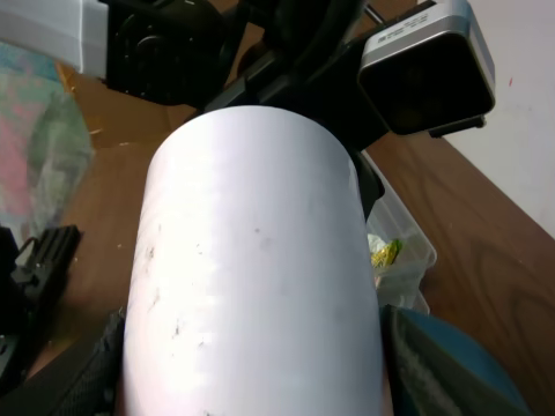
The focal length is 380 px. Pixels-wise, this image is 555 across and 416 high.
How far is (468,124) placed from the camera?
16.1 centimetres

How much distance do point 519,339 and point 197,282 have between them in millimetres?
482

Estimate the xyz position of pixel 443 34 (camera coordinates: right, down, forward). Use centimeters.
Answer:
(5.6, -5.9, 13.1)

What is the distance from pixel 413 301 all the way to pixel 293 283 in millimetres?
451

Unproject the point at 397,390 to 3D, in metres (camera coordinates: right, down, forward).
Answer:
(0.027, 0.041, 0.086)

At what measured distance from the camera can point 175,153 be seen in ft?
0.326

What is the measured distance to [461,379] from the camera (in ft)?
0.217

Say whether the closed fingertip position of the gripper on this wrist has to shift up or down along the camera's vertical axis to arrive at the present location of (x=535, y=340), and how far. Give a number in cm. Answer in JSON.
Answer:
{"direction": "down", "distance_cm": 11.3}

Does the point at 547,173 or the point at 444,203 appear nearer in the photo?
the point at 547,173

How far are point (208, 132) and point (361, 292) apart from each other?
0.055 m

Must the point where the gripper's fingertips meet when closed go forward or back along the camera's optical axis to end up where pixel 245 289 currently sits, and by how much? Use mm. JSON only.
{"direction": "back", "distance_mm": 19}

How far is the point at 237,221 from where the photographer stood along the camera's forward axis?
83 millimetres

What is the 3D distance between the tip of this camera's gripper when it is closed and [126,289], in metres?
0.504

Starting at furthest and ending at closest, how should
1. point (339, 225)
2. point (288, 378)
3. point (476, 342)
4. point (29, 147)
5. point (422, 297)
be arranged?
1. point (29, 147)
2. point (422, 297)
3. point (476, 342)
4. point (339, 225)
5. point (288, 378)

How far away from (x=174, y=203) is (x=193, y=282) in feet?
0.073

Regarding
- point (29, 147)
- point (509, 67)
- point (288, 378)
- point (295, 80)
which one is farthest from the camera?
point (29, 147)

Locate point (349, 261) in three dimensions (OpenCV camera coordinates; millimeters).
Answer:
(17, 13, 91)

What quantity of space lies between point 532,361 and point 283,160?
457 millimetres

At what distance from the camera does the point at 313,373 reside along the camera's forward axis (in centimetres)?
7.1

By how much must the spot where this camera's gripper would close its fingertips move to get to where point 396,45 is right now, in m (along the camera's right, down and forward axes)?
(0.052, -0.095, 0.048)

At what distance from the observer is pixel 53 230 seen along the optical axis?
2.043 feet

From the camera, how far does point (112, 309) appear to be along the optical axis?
0.514 m

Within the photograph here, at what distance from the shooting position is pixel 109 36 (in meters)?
0.206

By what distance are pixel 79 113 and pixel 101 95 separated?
9.6 centimetres

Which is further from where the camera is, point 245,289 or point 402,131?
point 402,131

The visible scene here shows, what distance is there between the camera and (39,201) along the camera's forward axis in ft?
3.192
